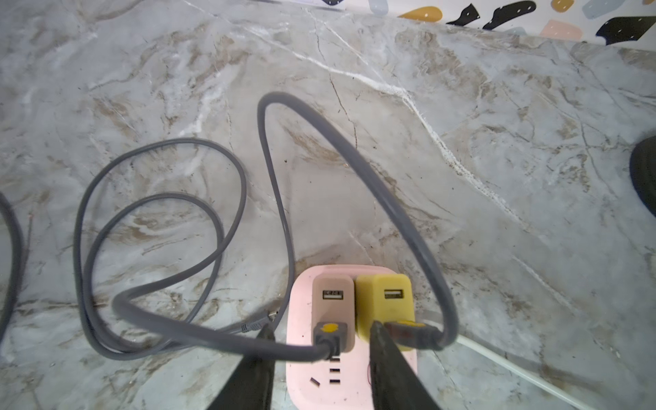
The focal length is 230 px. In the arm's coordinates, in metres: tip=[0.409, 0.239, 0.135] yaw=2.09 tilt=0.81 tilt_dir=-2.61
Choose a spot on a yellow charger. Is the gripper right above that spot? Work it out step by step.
Yellow charger: at (384, 301)
Where the gripper would land: (324, 328)
Offset right in the picture ≈ 0.035 m
Offset up in the picture ≈ 0.011 m
Picture right, in the arm's axes = (cos(yaw), sin(yaw)) = (cos(2.09), sin(2.09)) = (-0.496, 0.868)
Picture up, in the arm's axes = (-sin(yaw), cos(yaw)) = (-0.868, -0.496)
Move = offset right * picture right + offset up * picture up = 0.035 * (-0.496, 0.868) + 0.011 * (-0.868, -0.496) = (-0.027, 0.025) m
New position = tip + move = (0.409, 0.239) + (-0.027, 0.025) = (0.382, 0.264) m
Distance to move = sqrt((-0.027)^2 + 0.025^2) = 0.037 m
Lined up (within 0.02 m)? 0.037 >= 0.02, so no
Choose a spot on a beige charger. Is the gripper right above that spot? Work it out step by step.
Beige charger: at (333, 296)
Where the gripper would land: (324, 328)
Offset right in the picture ≈ 0.005 m
Offset up in the picture ≈ 0.013 m
Picture right, in the arm's axes = (cos(yaw), sin(yaw)) = (cos(2.09), sin(2.09)) = (-0.496, 0.868)
Picture up, in the arm's axes = (-sin(yaw), cos(yaw)) = (-0.868, -0.496)
Move = offset right * picture right + offset up * picture up = 0.005 * (-0.496, 0.868) + 0.013 * (-0.868, -0.496) = (-0.014, -0.002) m
New position = tip + move = (0.409, 0.239) + (-0.014, -0.002) = (0.395, 0.237) m
Distance to move = sqrt((-0.014)^2 + (-0.002)^2) = 0.014 m
Lined up (within 0.02 m)? 0.014 < 0.02, so yes
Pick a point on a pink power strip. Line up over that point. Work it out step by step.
Pink power strip: at (319, 387)
Where the gripper would land: (324, 328)
Offset right in the picture ≈ -0.003 m
Offset up in the picture ≈ -0.044 m
Picture right, in the arm's axes = (cos(yaw), sin(yaw)) = (cos(2.09), sin(2.09)) = (-0.496, 0.868)
Picture up, in the arm's axes = (-sin(yaw), cos(yaw)) = (-0.868, -0.496)
Move = offset right * picture right + offset up * picture up = -0.003 * (-0.496, 0.868) + (-0.044) * (-0.868, -0.496) = (0.040, 0.019) m
New position = tip + move = (0.409, 0.239) + (0.040, 0.019) = (0.449, 0.258) m
Distance to move = sqrt(0.040^2 + 0.019^2) = 0.044 m
Lined up already (within 0.02 m)? 0.044 >= 0.02, so no
